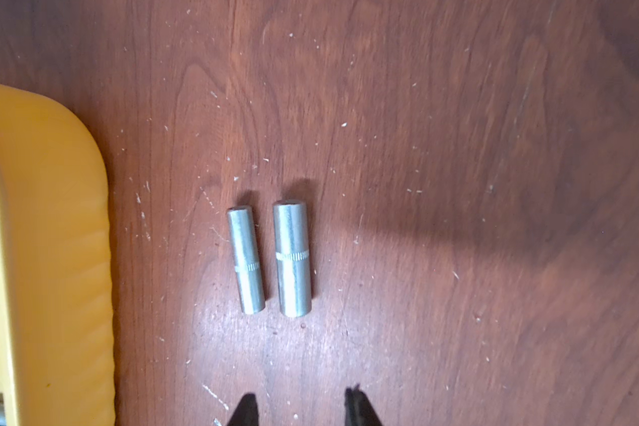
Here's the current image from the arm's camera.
For a straight-on approach to the tub seen at (48, 237), shift the end effector 108 millimeters left and 21 millimeters up.
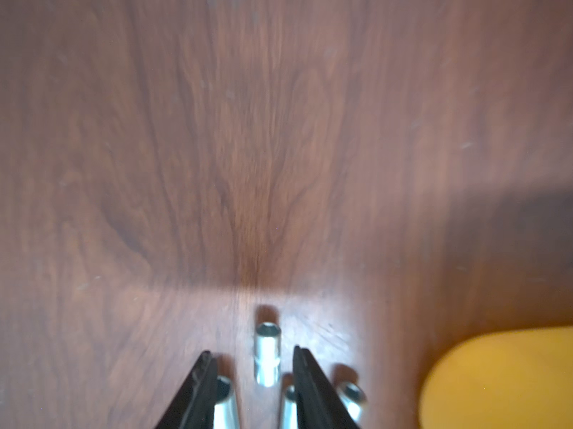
For a straight-on approach to the socket, shift the end effector 4 millimeters right and 29 millimeters down.
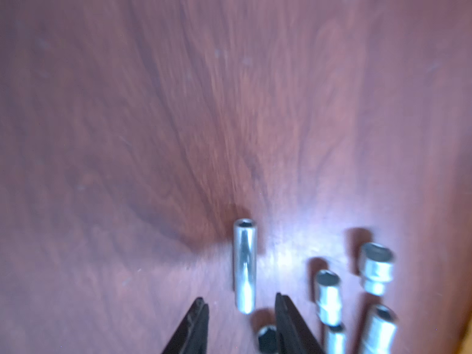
For a straight-on approach to the long socket, shift the end effector 0 millimeters left and 6 millimeters up.
